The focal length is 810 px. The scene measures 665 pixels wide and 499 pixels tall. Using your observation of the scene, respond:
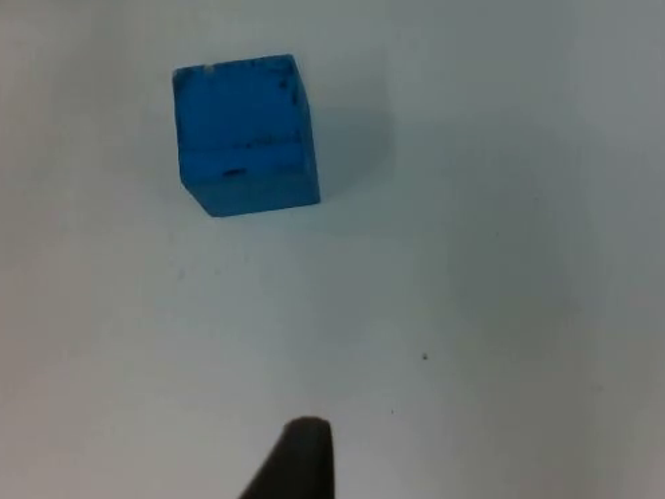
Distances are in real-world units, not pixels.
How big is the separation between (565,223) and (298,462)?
0.920 feet

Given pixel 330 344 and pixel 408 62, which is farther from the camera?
pixel 408 62

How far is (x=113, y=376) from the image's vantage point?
13.92 inches

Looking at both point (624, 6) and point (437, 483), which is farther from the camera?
point (624, 6)

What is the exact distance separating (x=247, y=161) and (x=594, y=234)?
154mm

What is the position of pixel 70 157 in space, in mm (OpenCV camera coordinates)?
(-119, -42, 381)

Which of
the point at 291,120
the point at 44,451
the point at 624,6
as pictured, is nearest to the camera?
the point at 291,120

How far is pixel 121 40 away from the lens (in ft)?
1.29

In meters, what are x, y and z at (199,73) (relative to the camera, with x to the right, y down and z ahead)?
(-0.053, -0.070, 0.329)

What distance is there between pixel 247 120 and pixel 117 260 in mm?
94

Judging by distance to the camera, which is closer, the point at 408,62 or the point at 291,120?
the point at 291,120

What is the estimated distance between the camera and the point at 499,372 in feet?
1.12

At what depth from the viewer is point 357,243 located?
36.0cm

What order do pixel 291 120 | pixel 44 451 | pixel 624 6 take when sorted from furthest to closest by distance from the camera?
pixel 624 6, pixel 44 451, pixel 291 120

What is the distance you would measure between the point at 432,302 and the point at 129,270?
0.439 ft

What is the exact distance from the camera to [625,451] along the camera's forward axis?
12.96 inches

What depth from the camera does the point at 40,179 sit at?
0.38m

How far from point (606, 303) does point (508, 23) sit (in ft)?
0.46

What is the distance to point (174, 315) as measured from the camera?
1.176ft

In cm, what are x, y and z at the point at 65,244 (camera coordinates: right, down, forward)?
(-11.8, -0.2, 37.1)

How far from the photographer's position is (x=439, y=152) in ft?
1.21

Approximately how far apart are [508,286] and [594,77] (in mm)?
107

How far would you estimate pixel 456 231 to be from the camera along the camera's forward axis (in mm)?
358
